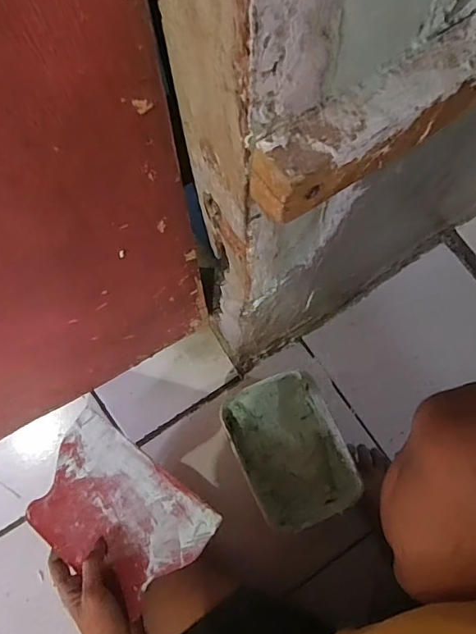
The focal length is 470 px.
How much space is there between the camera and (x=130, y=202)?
33.5 cm

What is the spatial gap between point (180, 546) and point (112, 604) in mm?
92

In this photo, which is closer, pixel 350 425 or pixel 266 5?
pixel 266 5

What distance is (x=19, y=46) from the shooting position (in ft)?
0.665

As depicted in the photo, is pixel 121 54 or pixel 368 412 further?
pixel 368 412

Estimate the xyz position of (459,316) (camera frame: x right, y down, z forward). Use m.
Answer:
(0.359, 0.003, 0.760)

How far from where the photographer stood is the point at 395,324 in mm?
764

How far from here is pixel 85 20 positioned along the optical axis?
0.687 feet

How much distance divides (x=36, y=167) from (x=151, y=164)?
0.074m

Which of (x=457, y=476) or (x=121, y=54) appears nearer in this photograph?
(x=121, y=54)

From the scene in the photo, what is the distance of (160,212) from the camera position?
36.5 cm

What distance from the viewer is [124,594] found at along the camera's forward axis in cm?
47.1

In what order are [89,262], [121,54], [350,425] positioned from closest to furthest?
[121,54]
[89,262]
[350,425]

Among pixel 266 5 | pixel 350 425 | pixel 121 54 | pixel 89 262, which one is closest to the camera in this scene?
pixel 266 5

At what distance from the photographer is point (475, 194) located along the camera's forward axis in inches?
30.09

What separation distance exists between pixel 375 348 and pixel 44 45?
2.122 ft

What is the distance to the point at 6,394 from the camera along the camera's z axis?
48.1cm

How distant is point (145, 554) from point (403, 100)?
464 millimetres

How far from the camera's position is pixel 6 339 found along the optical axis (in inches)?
15.61

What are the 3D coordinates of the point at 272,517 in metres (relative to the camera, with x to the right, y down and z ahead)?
(0.049, 0.286, 0.635)

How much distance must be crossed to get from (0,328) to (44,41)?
24.0 cm

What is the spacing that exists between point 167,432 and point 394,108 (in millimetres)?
560

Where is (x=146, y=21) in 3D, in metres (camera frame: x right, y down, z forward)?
(-0.041, -0.131, 0.224)
